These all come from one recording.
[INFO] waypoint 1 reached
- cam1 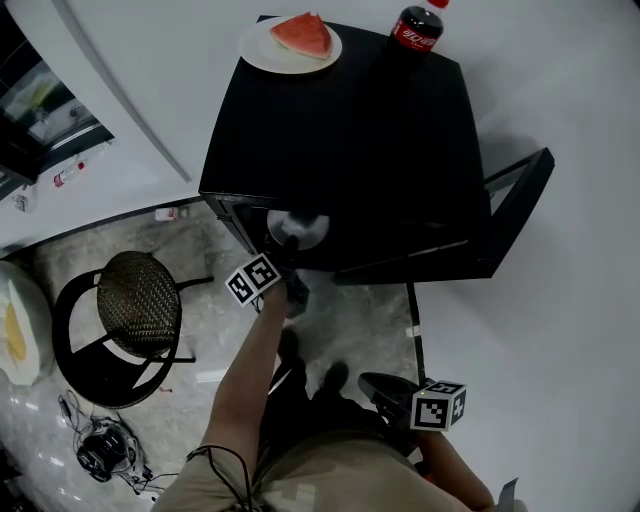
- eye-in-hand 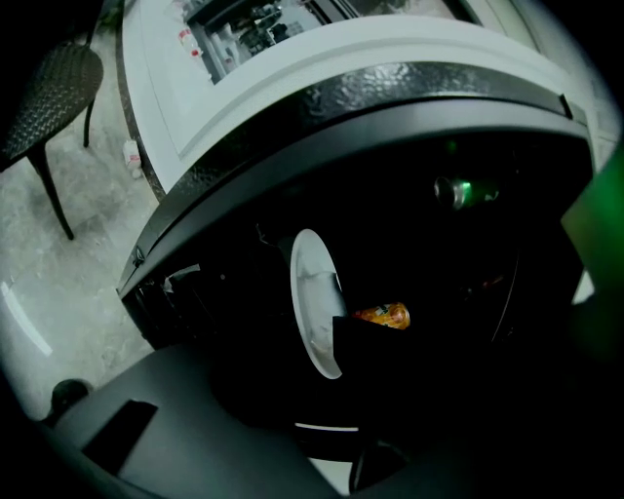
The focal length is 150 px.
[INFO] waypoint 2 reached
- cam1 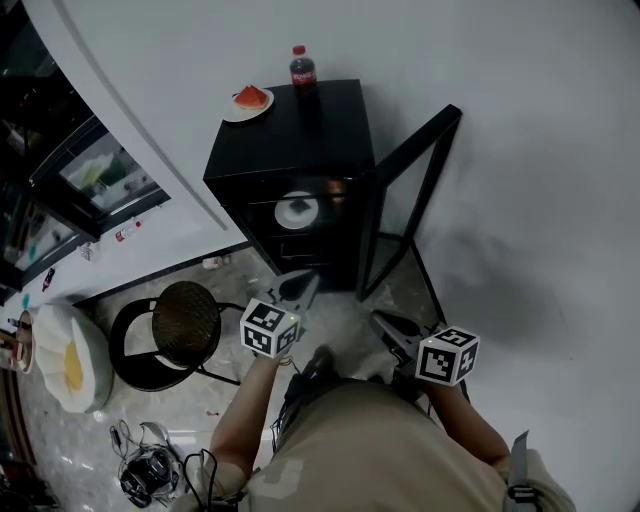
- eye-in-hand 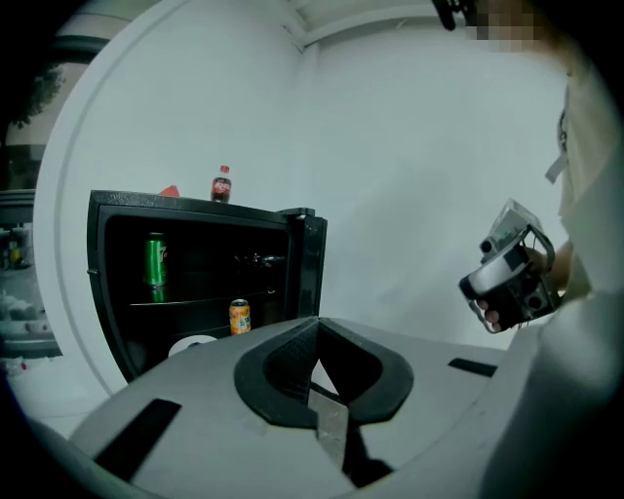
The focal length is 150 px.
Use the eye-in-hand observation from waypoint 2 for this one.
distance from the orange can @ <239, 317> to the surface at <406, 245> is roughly 0.58m
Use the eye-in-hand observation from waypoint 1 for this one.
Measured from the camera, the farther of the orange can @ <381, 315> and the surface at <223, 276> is the surface at <223, 276>.
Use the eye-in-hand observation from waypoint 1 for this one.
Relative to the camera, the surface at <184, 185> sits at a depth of 0.05m.
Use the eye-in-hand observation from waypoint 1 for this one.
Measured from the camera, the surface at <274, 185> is 0.05m away.
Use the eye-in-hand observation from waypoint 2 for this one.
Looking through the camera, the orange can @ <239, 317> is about 0.37m away.
